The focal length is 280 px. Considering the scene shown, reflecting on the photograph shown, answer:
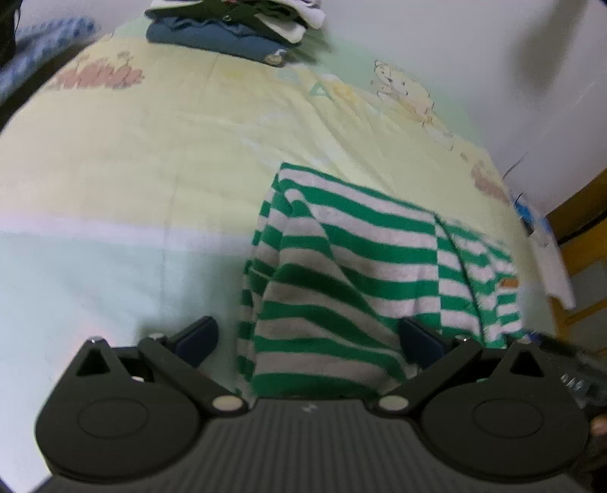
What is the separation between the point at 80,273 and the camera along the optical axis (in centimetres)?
12.3

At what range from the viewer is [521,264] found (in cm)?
34.3

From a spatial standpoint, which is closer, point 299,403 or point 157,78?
point 299,403

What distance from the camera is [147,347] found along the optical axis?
7.9 cm

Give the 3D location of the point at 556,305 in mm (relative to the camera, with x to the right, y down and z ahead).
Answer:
(887, 201, 745)

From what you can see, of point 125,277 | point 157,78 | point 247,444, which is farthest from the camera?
point 157,78

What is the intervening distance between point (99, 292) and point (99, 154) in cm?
11.3

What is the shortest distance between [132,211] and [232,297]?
0.089 metres

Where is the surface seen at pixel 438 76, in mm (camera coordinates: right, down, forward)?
(301, -429, 547)

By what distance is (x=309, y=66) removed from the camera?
1.172 feet

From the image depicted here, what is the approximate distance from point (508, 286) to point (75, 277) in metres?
0.327

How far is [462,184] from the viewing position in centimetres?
36.4

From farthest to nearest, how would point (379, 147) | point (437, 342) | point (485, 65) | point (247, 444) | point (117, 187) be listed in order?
point (485, 65), point (379, 147), point (117, 187), point (437, 342), point (247, 444)

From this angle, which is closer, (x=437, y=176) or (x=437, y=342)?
(x=437, y=342)

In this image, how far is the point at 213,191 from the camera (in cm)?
18.9

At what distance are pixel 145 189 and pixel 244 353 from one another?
0.129 m

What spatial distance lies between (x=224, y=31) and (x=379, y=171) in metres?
0.267

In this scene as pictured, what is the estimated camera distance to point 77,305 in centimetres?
11.4

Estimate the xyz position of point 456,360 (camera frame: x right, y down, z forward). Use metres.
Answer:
(0.044, 0.035, 0.076)

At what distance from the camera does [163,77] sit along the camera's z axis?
0.227 m

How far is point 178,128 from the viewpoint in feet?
0.665

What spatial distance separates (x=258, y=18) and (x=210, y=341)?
351 mm

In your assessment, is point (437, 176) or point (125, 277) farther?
point (437, 176)
